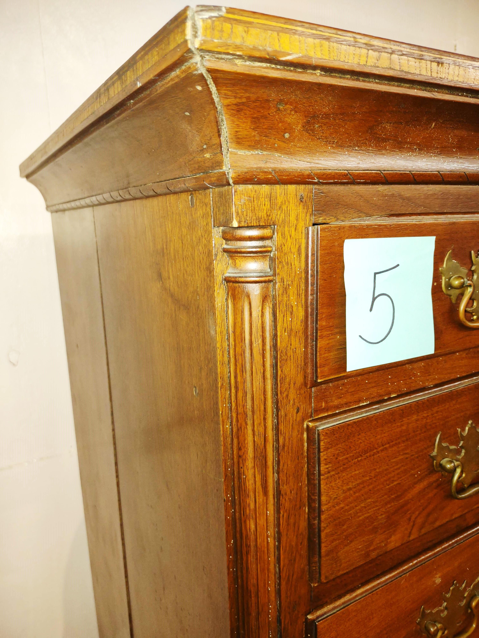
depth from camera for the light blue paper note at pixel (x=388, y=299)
Roughly 19.5 inches
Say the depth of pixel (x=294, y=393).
Roughly 18.6 inches
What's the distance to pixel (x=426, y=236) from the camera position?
Roughly 20.0 inches
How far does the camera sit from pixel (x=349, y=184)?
Roughly 18.6 inches
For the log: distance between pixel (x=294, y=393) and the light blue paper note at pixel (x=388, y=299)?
Roughly 4.3 inches
